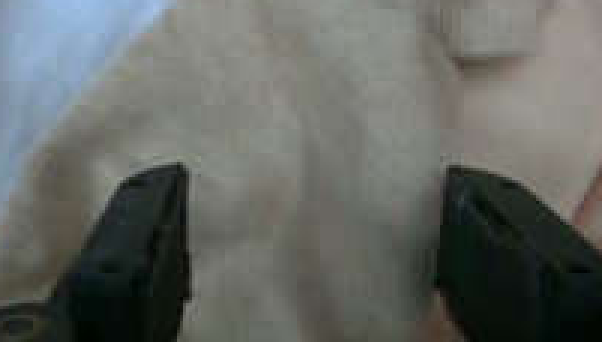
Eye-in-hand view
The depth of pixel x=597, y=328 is 0.070m.
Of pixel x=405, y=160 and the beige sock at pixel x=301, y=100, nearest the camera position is pixel x=405, y=160.
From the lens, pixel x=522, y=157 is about 0.135m away.
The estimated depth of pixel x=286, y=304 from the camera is 0.101m.
